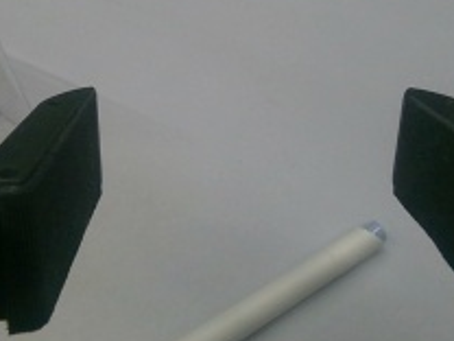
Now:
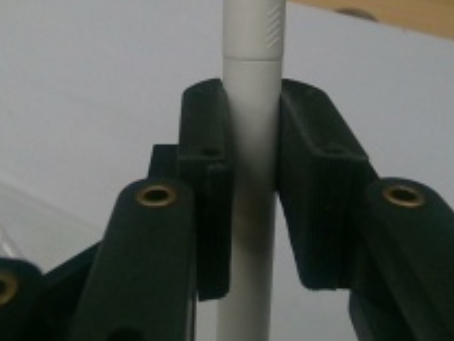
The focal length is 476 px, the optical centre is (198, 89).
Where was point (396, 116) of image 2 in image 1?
[411, 20]
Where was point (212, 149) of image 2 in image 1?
on the gripper
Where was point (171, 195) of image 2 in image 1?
on the gripper
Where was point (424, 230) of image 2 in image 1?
on the gripper
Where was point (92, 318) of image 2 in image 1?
on the gripper
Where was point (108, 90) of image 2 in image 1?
out of view
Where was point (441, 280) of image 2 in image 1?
on the gripper
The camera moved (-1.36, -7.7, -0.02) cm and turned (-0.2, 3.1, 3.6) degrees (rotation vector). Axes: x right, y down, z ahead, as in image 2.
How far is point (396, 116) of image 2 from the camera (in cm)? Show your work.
In image 1: (411, 20)
Lens distortion: small
Without the rotation = (411, 20) rotated by (0.2, -3.1, -3.6) degrees = (376, 8)
Parallax in y = 8 − 116 = -108 px
Pixels from centre = 8 − 89 = -81 px
Depth = (focal length × move down − pixels from centre × move ahead) / parallax = (476 × (-7.7) − (-81) × (-0.02)) / (-108) = (-3665.2 − 1.62) / (-108) = -3666.82 / (-108) = 34.0 cm
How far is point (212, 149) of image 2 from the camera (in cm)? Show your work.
In image 1: it moves with the camera, so can't triangulate
Depth by eye ≈ 7.6 cm
